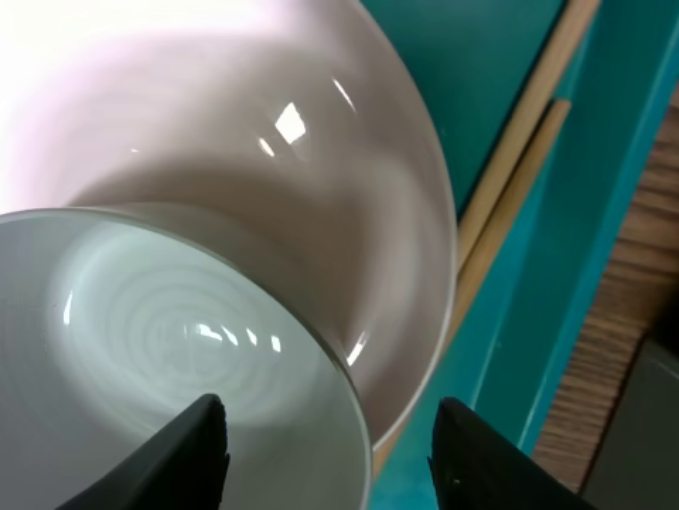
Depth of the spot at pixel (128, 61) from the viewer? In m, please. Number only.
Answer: 0.121
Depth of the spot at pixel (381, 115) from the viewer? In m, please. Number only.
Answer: 0.114
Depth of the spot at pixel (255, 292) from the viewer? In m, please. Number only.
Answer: 0.142
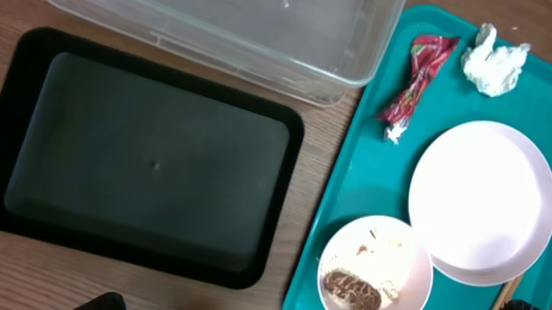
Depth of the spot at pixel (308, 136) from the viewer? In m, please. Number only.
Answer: 0.423
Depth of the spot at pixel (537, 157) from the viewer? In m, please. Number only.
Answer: 0.419
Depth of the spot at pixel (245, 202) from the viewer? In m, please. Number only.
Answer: 0.411
